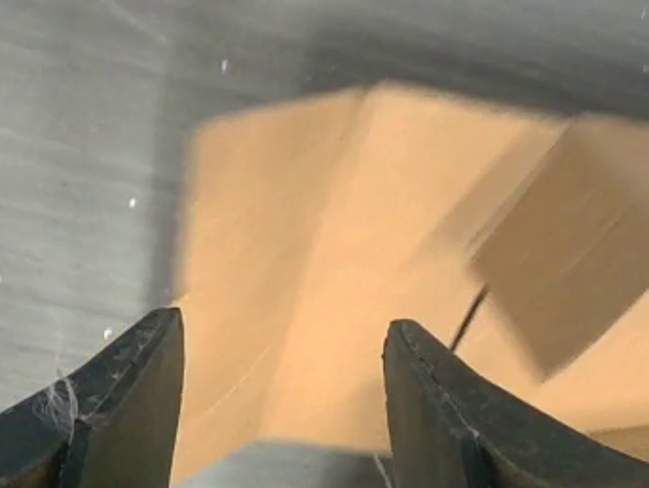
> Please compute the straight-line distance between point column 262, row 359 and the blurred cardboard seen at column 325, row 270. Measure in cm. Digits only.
5.2
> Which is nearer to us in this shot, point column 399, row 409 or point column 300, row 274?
point column 399, row 409
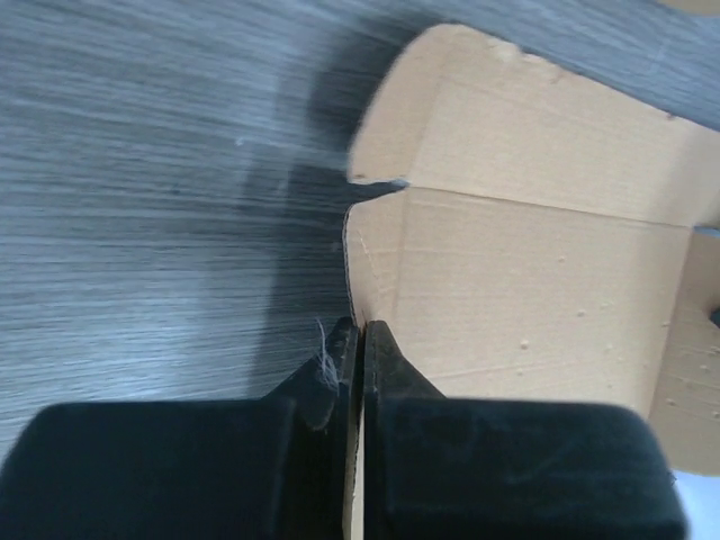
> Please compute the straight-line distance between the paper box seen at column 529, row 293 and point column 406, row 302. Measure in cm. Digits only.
7.7
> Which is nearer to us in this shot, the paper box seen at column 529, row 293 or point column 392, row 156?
point column 392, row 156
